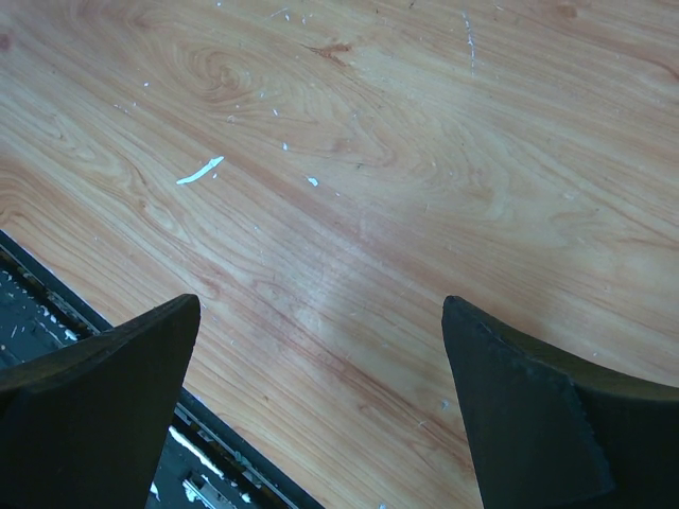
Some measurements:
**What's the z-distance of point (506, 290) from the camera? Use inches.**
About 7.3 in from the camera.

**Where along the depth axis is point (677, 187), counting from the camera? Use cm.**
The camera is 16.7 cm from point (677, 187).

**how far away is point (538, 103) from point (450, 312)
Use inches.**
The distance is about 4.4 in.

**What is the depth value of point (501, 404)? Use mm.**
Around 98 mm.

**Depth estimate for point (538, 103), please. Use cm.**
18.6 cm, roughly.

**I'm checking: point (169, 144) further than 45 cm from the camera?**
Nope.

